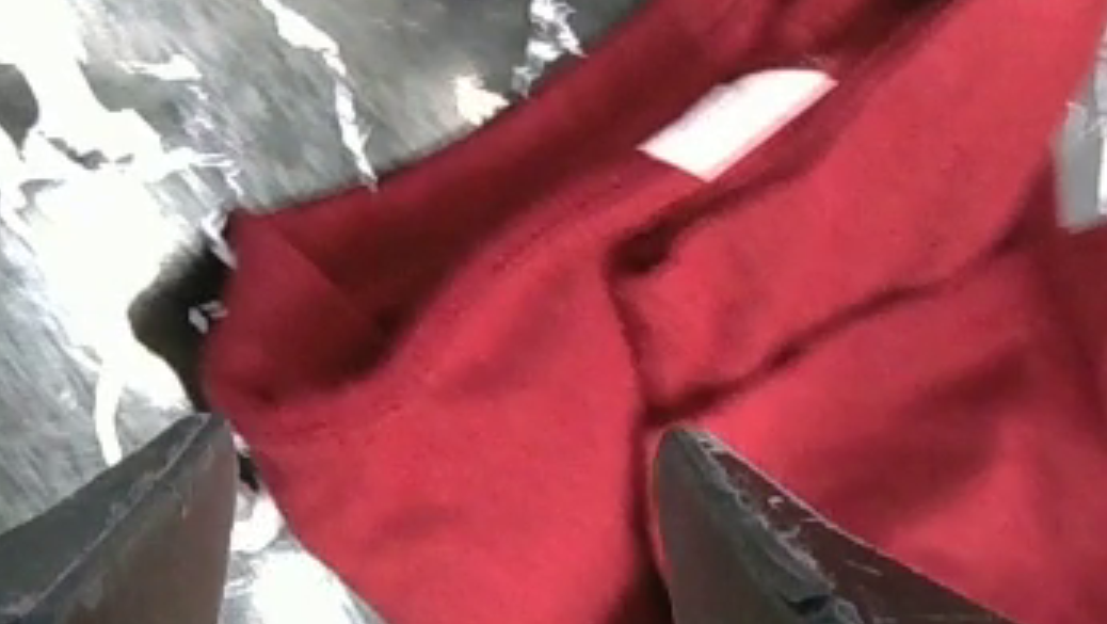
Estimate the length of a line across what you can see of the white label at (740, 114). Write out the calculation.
Actual size: about 3.0 cm
Opposite edges: (673, 165), (799, 71)
Size in the image = sqrt((799 - 673)^2 + (165 - 71)^2) = 157 px
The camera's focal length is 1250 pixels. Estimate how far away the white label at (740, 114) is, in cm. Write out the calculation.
Depth = focal length * actual size / size in the image = 1250 * 3.0 / 157 = 23.9 cm
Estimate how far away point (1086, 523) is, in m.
0.297
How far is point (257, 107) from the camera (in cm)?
19.4
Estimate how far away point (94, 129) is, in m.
0.179
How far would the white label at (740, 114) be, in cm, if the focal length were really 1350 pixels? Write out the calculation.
Depth = focal length * actual size / size in the image = 1350 * 3.0 / 157 = 25.8 cm
